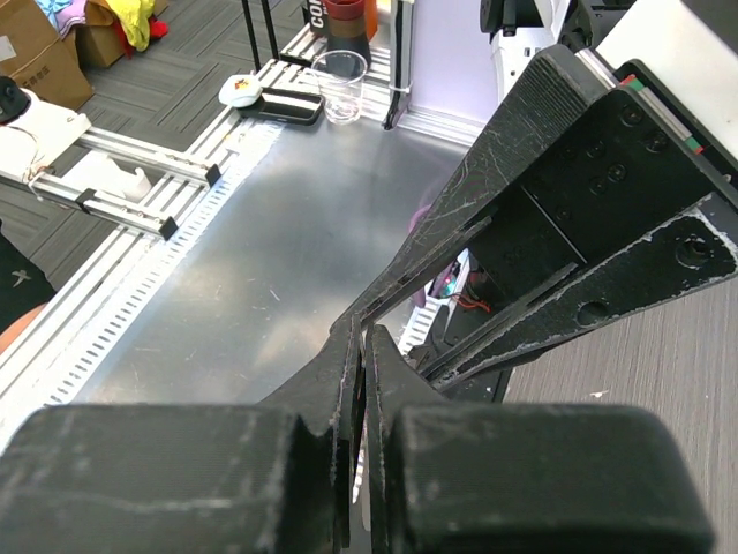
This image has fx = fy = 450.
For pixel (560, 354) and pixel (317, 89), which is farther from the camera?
Pixel (317, 89)

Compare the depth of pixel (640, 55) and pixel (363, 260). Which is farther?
Pixel (363, 260)

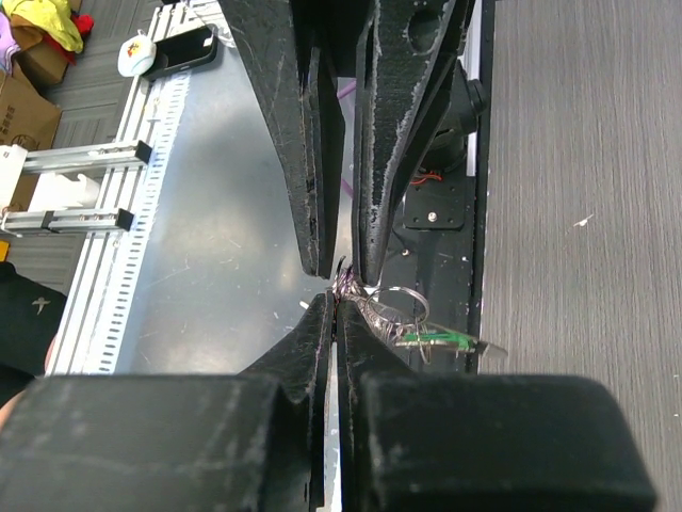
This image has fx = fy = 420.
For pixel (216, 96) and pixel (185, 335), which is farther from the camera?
Pixel (216, 96)

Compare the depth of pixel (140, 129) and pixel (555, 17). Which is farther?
Pixel (140, 129)

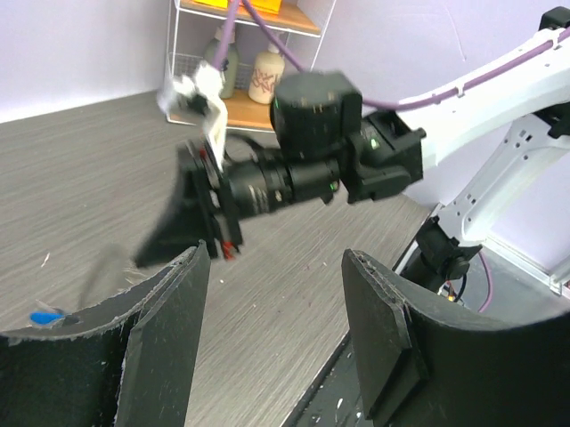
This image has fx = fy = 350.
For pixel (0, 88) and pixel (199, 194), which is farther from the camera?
Pixel (0, 88)

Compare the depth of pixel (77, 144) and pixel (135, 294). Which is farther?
Pixel (77, 144)

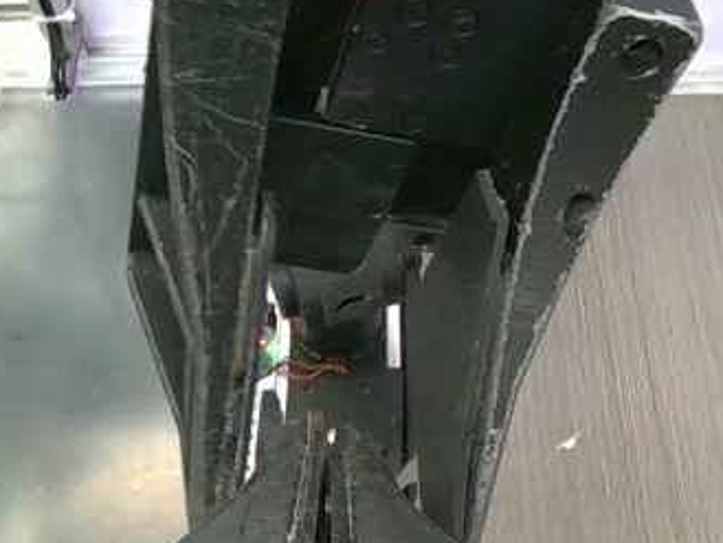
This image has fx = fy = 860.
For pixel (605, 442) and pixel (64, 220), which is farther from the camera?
Pixel (64, 220)

